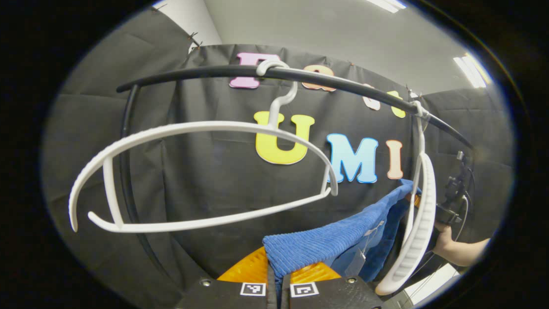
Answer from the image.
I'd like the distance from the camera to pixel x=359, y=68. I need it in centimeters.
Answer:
About 94.8 centimeters
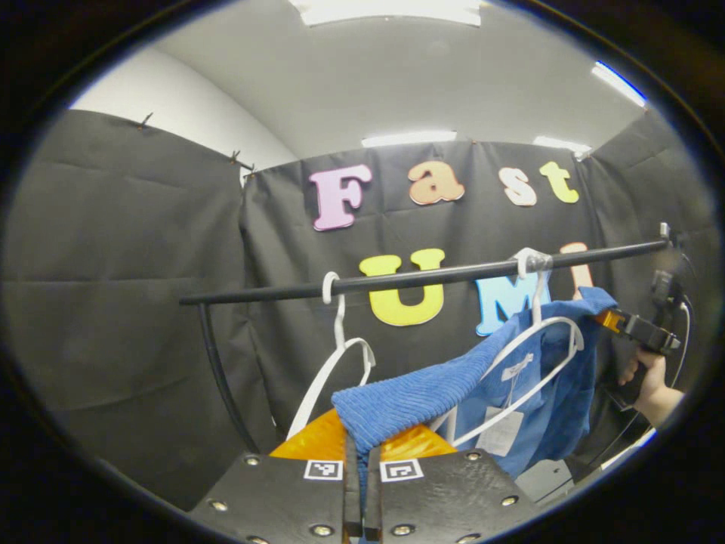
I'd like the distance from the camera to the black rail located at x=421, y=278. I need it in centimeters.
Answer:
About 24.2 centimeters
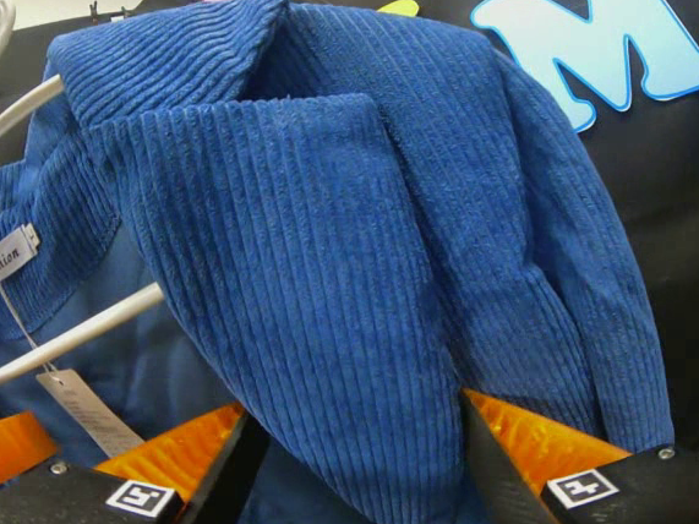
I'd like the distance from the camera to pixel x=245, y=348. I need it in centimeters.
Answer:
About 11.0 centimeters
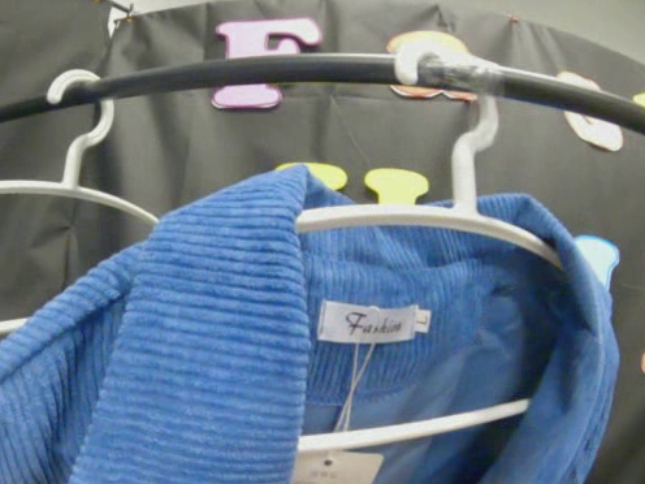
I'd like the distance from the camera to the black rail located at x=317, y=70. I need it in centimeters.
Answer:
About 19.9 centimeters
